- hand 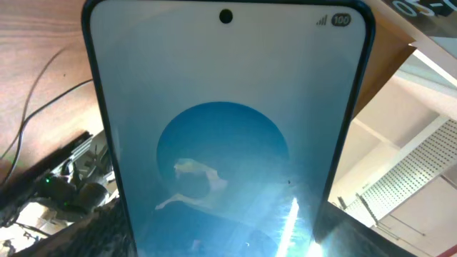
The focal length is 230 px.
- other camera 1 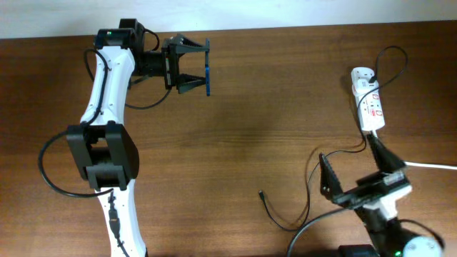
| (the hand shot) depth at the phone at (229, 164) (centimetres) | 7.9 |
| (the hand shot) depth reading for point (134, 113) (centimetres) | 7.0 |
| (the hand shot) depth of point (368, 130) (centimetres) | 207.4 |
